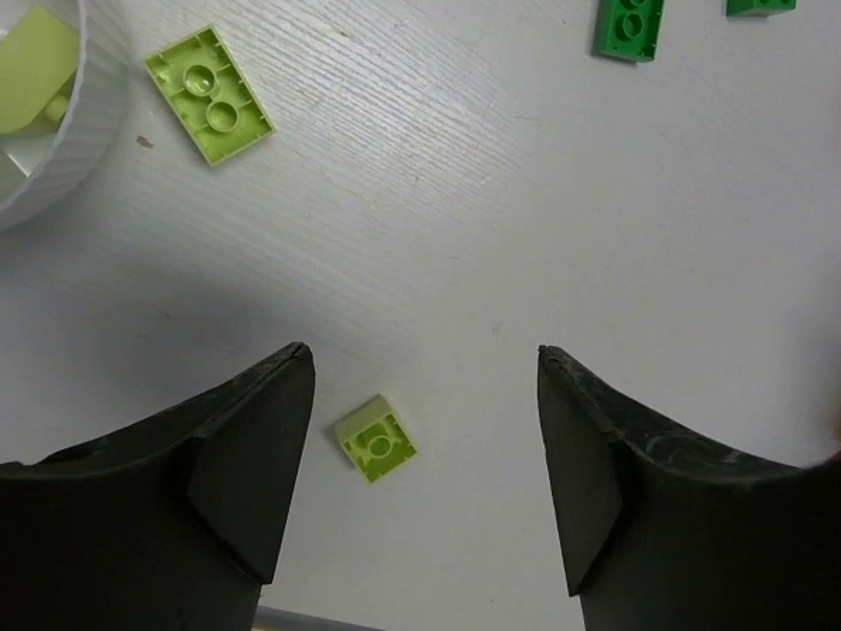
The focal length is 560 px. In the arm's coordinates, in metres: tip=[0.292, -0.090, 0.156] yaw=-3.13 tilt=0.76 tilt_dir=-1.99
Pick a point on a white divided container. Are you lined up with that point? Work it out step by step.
White divided container: pixel (43, 169)
Where the gripper would land, going straight down: (328, 272)
Offset right in the image ≈ -0.094 m
Offset up in the image ≈ 0.050 m
Image right, in the arm's axes = (cos(yaw), sin(yaw)) = (cos(-3.13), sin(-3.13)) = (-1.000, -0.012)
Image up, in the arm's axes = (-sin(yaw), cos(yaw)) = (0.012, -1.000)
Move = offset right × image right + offset up × image up = -0.094 × (-1.000, -0.012) + 0.050 × (0.012, -1.000) = (0.095, -0.049) m
Goal = tip + move = (0.292, -0.090) + (0.095, -0.049) = (0.387, -0.139) m
Length of the move = √(0.095² + (-0.049)²) = 0.107 m
Lined up (within 0.02 m)? 0.107 ≥ 0.02, so no
